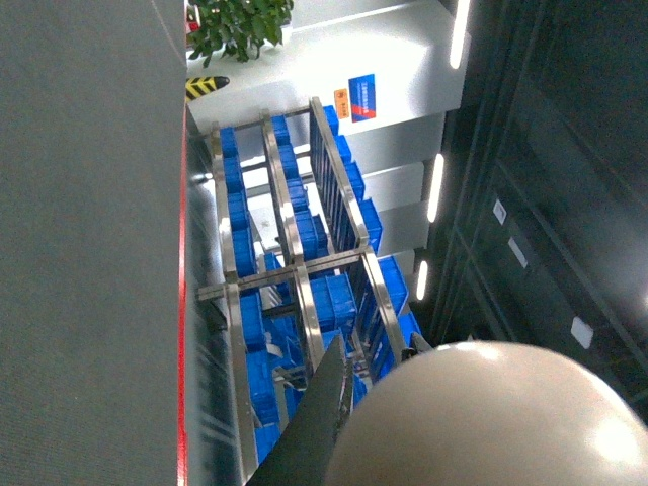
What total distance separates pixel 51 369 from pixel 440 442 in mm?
379

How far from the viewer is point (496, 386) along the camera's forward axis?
0.228ft

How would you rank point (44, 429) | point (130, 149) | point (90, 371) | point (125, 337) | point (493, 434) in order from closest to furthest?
point (493, 434) < point (44, 429) < point (90, 371) < point (125, 337) < point (130, 149)

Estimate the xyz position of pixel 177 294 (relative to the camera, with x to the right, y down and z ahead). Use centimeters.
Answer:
(-26.3, 7.1, 68.0)

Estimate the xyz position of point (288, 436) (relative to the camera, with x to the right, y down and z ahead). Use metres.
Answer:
(-0.008, 0.033, 0.072)

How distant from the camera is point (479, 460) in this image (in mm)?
60

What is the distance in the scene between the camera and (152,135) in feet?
2.46

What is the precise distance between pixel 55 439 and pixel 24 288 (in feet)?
0.41

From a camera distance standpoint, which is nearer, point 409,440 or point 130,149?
point 409,440

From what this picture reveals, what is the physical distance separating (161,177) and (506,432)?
0.78m

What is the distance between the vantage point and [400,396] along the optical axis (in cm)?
7.4

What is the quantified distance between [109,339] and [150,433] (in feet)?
0.41

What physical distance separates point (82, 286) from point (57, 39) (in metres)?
0.31

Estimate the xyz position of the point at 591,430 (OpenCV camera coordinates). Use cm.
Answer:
(3.9, 2.7, 6.1)

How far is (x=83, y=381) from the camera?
1.233 ft

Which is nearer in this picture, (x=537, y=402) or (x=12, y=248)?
(x=537, y=402)

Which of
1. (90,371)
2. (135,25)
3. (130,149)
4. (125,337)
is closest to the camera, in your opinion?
(90,371)

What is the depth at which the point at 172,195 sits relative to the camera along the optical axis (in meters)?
0.79

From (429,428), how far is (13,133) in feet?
1.48

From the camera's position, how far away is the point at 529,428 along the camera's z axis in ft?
0.20

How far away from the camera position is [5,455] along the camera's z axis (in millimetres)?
276

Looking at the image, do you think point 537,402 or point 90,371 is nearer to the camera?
point 537,402

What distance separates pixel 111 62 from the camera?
64.2 cm
